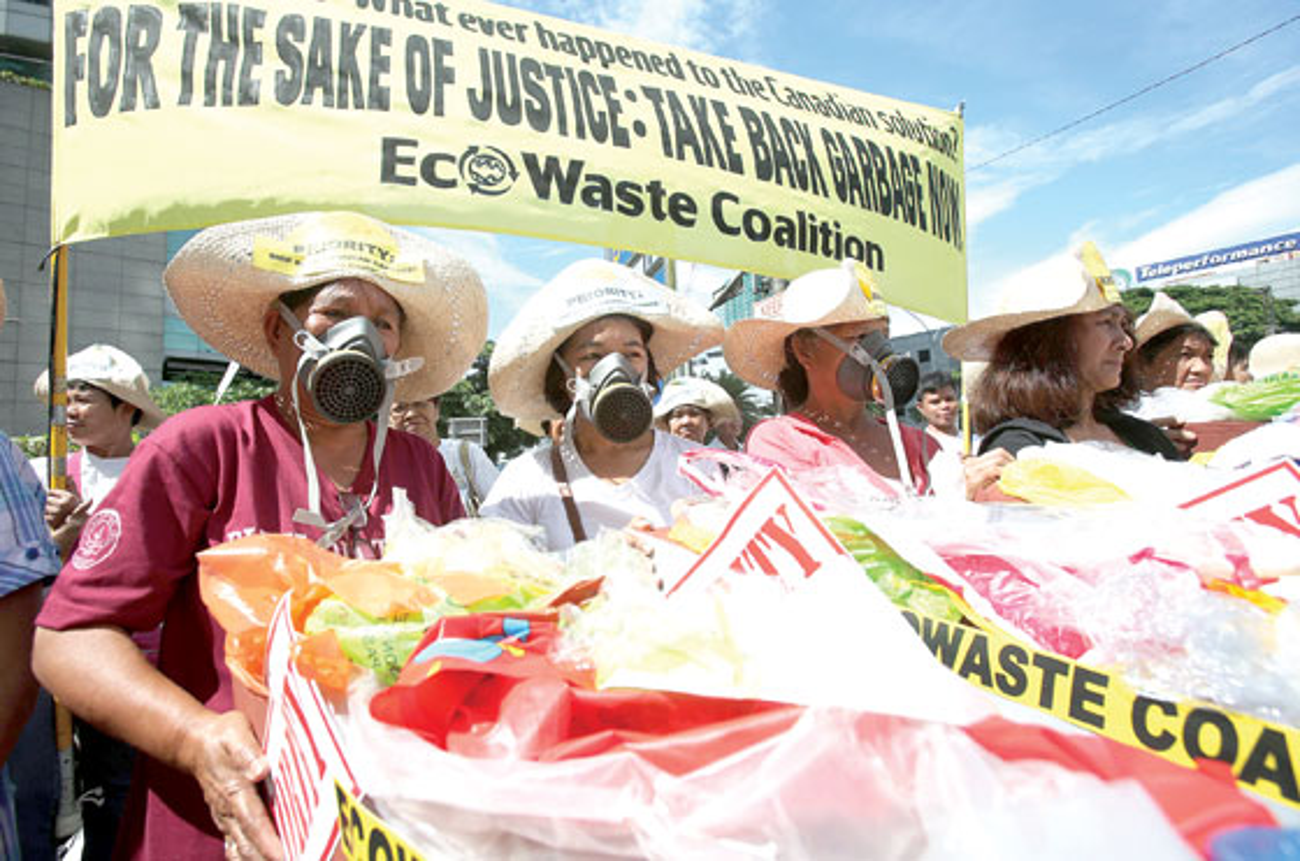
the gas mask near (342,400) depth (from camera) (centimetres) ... 99.5
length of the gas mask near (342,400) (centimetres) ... 25.5
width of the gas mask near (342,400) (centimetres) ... 10.9
